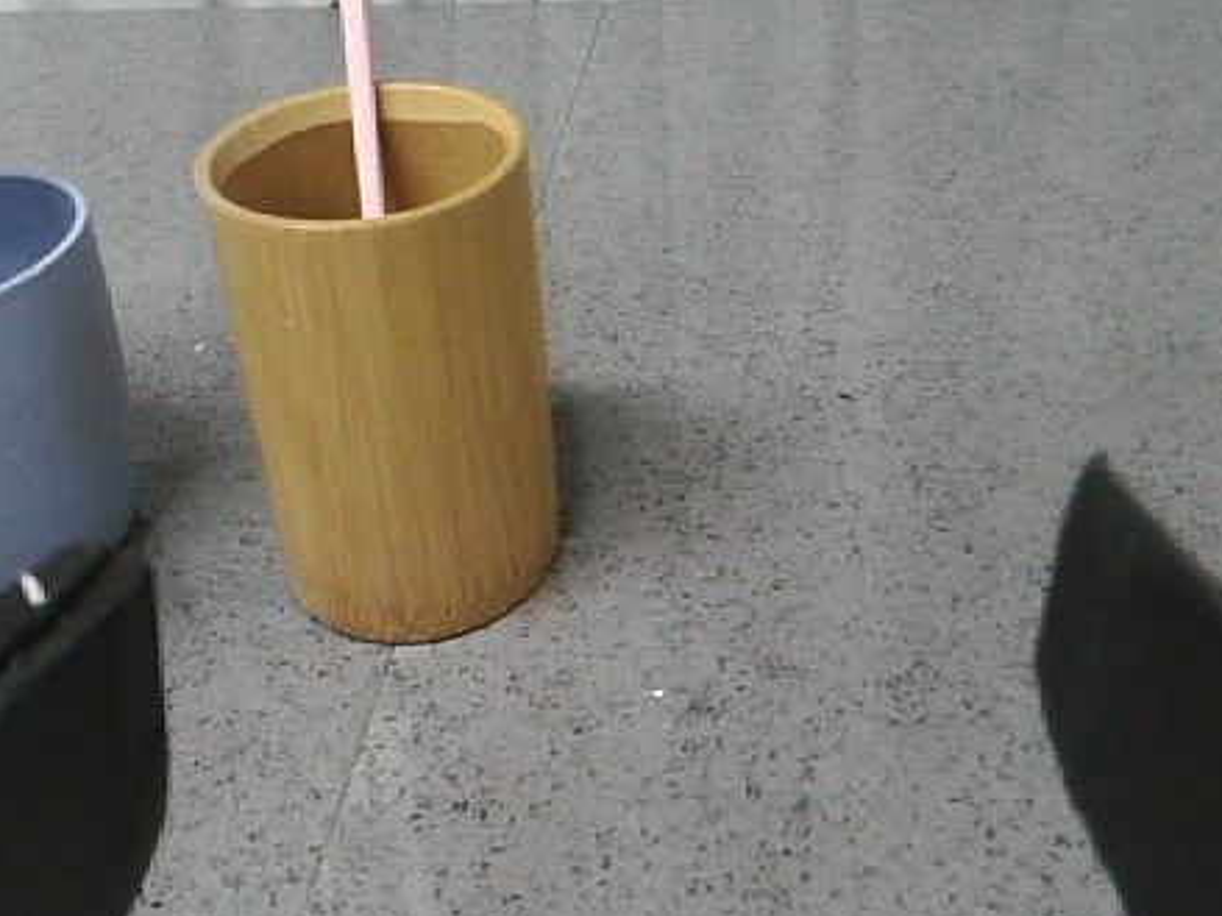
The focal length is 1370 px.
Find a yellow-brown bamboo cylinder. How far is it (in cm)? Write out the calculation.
Position in the image: (385, 329)
Edges: (243, 376), (543, 350)
Size in the image = √((543 − 243)² + (376 − 350)²) = 301 px
Physical size ≈ 7.5 cm
Distance = focal length × physical size / size in the image = 1370 × 7.5 / 301 = 34.1 cm
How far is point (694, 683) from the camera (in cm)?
35.2
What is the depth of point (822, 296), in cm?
49.9
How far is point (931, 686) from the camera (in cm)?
34.6
